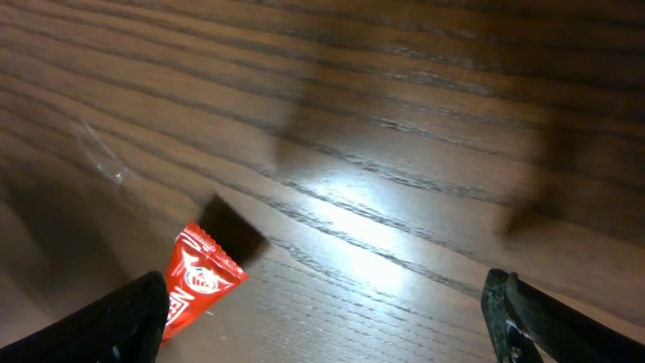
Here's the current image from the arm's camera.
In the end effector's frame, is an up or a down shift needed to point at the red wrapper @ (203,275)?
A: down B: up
A
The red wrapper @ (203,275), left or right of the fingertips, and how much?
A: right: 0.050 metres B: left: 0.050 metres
B
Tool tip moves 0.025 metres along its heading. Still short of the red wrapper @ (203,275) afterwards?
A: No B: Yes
B
